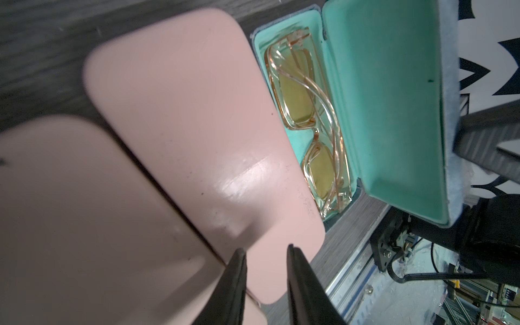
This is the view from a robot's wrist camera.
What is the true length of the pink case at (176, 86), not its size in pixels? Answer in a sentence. At its longest, the pink case at (176, 86) measures roughly 15.5 cm.
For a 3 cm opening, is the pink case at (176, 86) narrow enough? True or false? False
